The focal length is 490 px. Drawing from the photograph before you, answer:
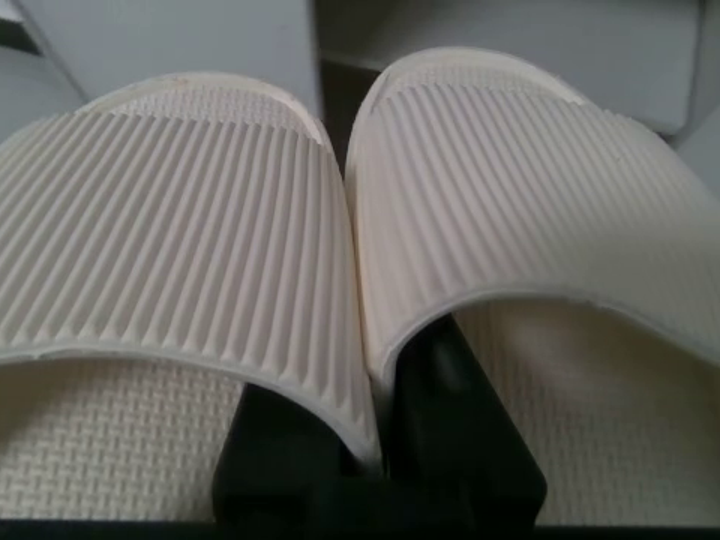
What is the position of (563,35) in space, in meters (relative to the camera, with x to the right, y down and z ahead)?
(0.168, -0.196, 0.419)

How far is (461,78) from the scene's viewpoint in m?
0.16

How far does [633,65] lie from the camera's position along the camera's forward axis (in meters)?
0.41

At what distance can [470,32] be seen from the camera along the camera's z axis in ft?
1.41

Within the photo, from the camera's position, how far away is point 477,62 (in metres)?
0.17

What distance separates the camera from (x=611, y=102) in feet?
1.32

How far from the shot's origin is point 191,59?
386 millimetres

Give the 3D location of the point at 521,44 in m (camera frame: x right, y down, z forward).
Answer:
(0.135, -0.191, 0.422)

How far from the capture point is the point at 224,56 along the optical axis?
37.1 centimetres

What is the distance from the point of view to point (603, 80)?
0.40m

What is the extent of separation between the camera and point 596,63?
1.344ft
